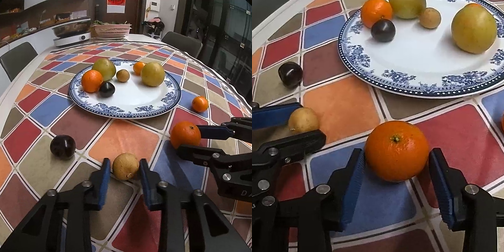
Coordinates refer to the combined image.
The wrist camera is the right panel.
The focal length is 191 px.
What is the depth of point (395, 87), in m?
0.16
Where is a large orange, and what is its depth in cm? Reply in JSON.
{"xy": [397, 150], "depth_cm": 10.4}
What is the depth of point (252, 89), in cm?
20.3
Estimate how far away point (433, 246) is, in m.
0.10
